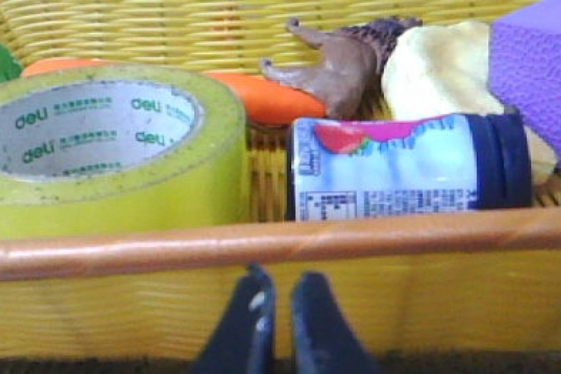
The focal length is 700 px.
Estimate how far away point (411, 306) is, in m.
0.181
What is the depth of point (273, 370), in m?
0.090
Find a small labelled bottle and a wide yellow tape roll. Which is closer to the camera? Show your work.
Small labelled bottle: at (460, 162), depth ≈ 23.4 cm
Wide yellow tape roll: at (104, 149), depth ≈ 29.9 cm
Comparison: 23.4 < 29.9
Answer: small labelled bottle
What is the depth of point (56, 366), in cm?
22.4
